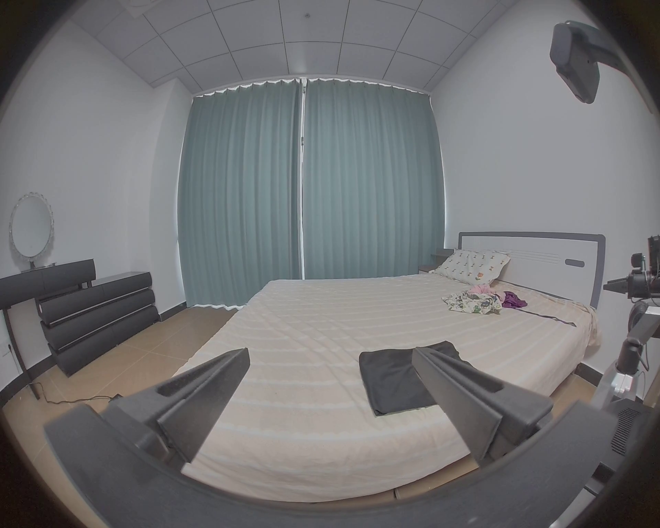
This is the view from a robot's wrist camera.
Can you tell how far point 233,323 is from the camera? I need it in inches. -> 27.8 in or so.
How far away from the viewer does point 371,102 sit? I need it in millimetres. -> It's roughly 1733 mm from the lens.
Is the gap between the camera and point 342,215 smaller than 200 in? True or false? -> true
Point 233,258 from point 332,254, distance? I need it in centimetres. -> approx 111.9 cm
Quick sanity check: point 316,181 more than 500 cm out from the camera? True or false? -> false
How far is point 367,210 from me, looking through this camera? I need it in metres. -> It's about 1.920 m away.
